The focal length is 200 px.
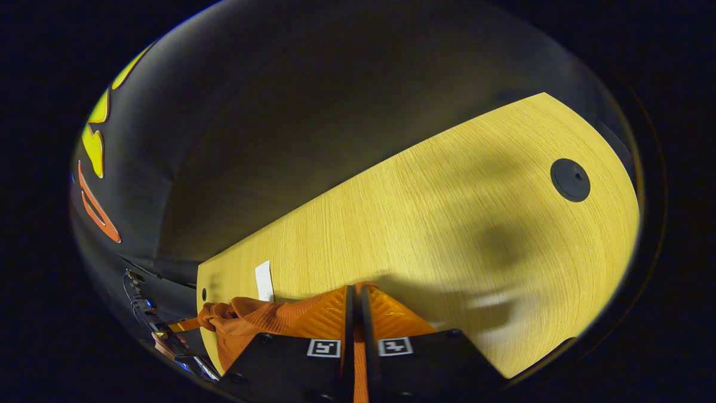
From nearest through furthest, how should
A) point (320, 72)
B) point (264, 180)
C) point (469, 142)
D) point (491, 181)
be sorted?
1. point (320, 72)
2. point (491, 181)
3. point (469, 142)
4. point (264, 180)

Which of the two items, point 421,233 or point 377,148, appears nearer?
point 421,233

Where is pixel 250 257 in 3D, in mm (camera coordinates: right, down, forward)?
(-222, 130, 337)

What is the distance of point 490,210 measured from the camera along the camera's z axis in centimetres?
16.0

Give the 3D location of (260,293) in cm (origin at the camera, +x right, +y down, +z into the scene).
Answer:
(-17.3, 18.5, 27.3)

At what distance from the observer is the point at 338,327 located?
0.083 meters

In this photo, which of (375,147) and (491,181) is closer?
(491,181)

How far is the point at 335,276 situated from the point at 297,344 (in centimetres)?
16.1

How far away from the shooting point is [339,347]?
0.060 m

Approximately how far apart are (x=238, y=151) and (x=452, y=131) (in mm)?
275

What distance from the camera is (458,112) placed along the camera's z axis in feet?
0.655

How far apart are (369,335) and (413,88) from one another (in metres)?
0.235

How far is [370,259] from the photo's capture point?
0.206 m

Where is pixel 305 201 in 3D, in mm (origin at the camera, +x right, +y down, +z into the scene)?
(-86, 0, 306)

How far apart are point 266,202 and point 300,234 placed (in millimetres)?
79

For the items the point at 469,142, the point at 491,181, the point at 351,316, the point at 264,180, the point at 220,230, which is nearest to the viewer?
the point at 351,316

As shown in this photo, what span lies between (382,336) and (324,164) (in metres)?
0.220

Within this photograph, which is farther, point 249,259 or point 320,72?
point 249,259

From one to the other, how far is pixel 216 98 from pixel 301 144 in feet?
0.383

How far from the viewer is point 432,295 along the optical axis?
0.496 ft

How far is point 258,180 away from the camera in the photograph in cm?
23.3

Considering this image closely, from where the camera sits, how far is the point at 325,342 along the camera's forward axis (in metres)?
0.062

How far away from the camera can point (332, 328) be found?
0.269 ft
